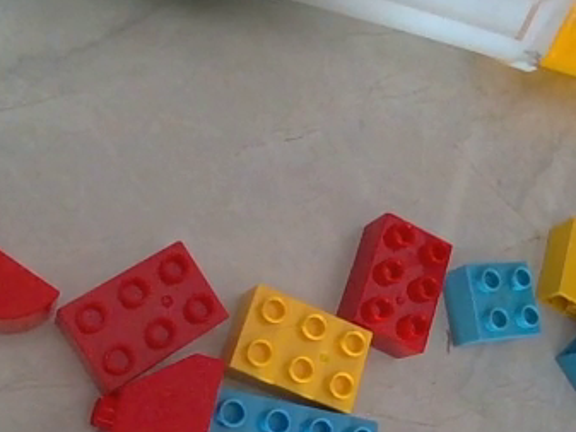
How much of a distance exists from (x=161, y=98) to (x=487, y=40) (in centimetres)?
14.1

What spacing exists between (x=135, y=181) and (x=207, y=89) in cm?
5.0

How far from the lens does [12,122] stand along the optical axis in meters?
0.242

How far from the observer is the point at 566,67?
311mm

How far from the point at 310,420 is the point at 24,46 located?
171 millimetres

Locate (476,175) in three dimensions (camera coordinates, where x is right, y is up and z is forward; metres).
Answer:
(0.086, 0.018, 0.312)

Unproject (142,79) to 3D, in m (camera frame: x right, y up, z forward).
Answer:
(-0.056, 0.053, 0.266)

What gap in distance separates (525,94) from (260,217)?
0.160 m

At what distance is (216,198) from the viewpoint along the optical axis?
0.857 ft

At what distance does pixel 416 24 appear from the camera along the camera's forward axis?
0.938ft

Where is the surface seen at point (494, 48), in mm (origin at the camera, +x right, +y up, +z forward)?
(90, 72, 299)

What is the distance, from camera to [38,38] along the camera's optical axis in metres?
0.255

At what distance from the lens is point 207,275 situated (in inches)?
9.84

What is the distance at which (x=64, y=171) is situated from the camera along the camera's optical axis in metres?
0.243

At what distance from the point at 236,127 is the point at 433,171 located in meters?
0.092

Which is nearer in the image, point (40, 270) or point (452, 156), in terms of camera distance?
point (40, 270)

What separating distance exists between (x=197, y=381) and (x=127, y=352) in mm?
26

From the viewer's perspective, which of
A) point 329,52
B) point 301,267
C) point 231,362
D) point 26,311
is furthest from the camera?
point 329,52

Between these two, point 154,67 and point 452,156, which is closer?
point 154,67

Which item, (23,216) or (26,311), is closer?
(26,311)

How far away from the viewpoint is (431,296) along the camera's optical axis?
0.259 meters

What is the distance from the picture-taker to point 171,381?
0.202 m

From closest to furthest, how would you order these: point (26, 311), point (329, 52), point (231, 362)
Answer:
point (26, 311), point (231, 362), point (329, 52)
